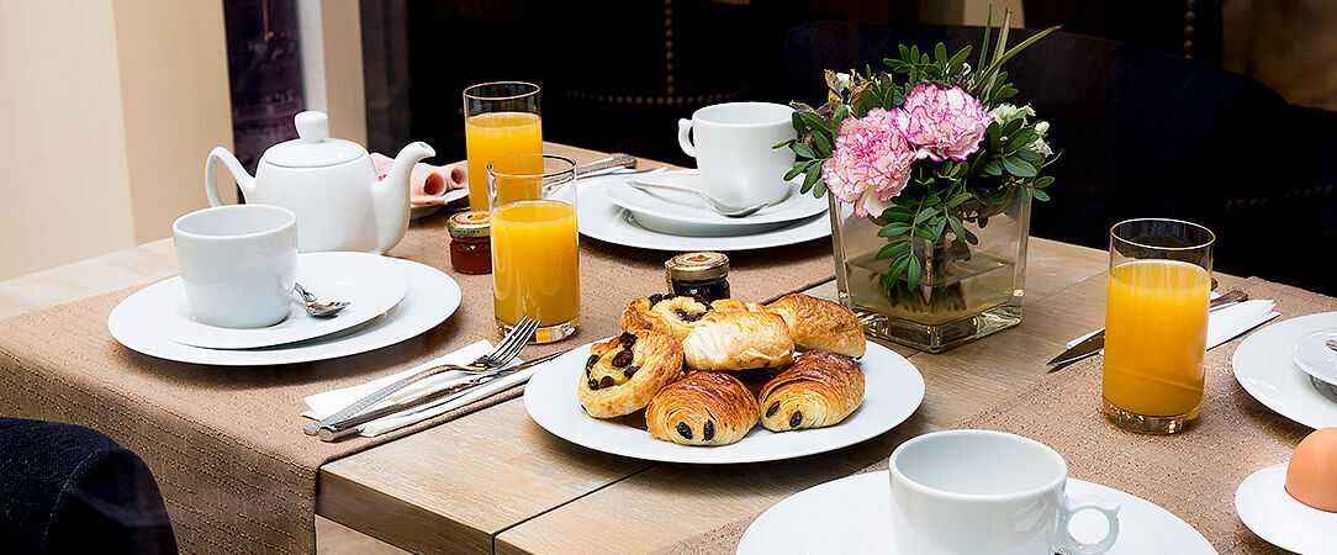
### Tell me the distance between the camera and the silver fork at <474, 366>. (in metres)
1.32 meters

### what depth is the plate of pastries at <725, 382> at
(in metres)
1.20 meters

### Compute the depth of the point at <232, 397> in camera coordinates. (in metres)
1.30 meters

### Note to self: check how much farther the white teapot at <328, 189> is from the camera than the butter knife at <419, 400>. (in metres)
0.26 meters

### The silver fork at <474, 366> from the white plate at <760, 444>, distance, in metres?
0.24 meters

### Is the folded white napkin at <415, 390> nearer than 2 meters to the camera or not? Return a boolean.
true

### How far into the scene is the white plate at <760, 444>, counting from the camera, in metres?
1.17 meters

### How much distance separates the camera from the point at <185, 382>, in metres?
1.32 meters

